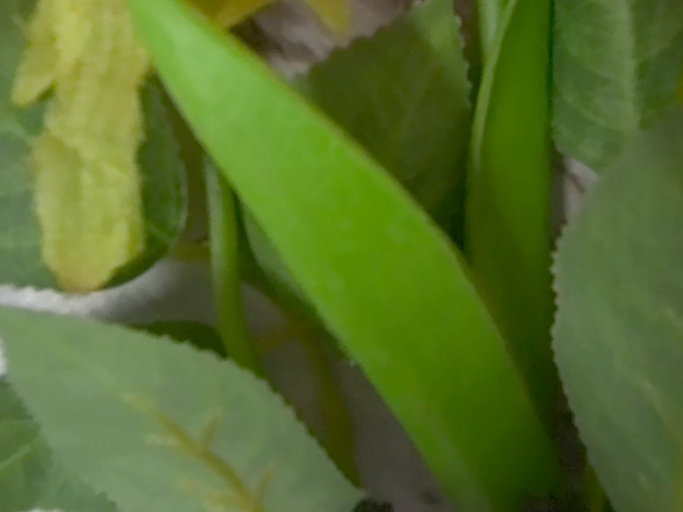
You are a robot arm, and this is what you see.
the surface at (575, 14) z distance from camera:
7.0 centimeters
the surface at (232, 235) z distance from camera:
9.3 centimeters
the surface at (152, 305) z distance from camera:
10.6 centimeters
